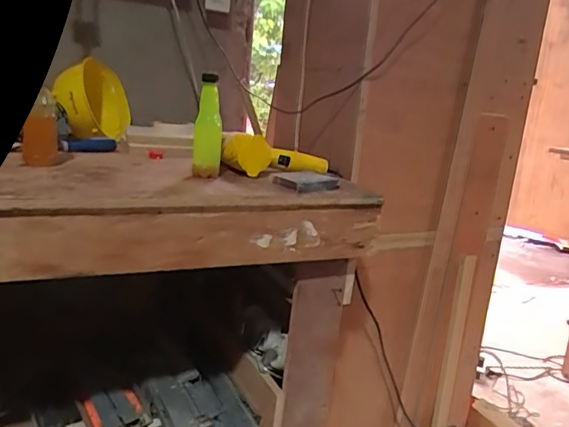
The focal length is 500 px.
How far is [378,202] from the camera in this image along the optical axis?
91.4 cm

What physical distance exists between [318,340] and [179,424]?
31.0cm

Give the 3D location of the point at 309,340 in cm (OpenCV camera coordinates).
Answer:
(4.9, 25.2, 98.9)

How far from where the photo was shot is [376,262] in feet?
3.983

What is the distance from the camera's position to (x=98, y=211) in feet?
2.457

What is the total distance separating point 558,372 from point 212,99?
1756 millimetres

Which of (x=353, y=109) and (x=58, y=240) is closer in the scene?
(x=58, y=240)

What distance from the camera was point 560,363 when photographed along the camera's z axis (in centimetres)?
197.1

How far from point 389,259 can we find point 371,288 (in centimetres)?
8.5

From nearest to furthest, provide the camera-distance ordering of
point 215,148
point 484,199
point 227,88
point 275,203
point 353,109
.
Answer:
1. point 275,203
2. point 215,148
3. point 353,109
4. point 484,199
5. point 227,88

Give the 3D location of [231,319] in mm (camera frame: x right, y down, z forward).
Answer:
(-133, 264, 1246)

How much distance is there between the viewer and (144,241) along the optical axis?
2.500ft

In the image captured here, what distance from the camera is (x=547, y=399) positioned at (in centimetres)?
174.7

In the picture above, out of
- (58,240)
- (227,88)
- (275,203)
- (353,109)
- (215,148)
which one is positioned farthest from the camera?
(227,88)

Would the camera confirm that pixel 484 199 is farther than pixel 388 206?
No

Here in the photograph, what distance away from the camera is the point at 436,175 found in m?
1.399

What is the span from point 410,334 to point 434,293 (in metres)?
0.130

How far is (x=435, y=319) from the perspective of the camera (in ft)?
4.547

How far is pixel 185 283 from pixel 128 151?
37.0 cm

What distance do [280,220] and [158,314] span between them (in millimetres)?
592

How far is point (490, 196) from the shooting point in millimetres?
1304

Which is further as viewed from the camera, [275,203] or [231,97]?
[231,97]

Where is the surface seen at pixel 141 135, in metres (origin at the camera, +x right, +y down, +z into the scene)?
(-0.337, -0.183, 1.178)
